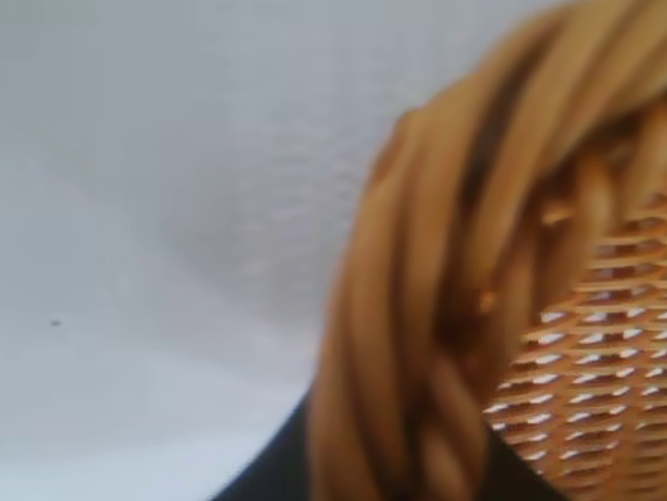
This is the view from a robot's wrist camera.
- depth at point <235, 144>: 193 mm
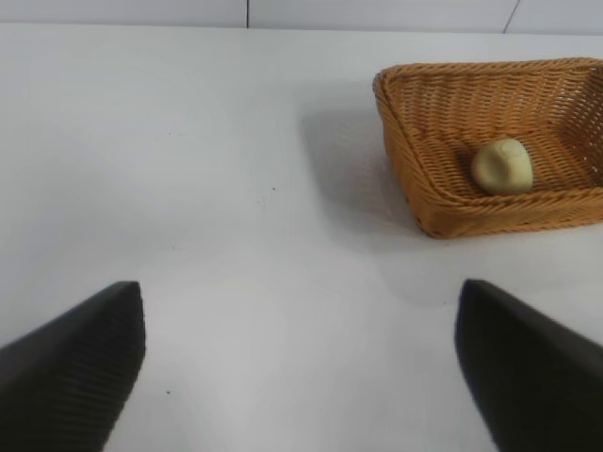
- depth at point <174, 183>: 482 mm
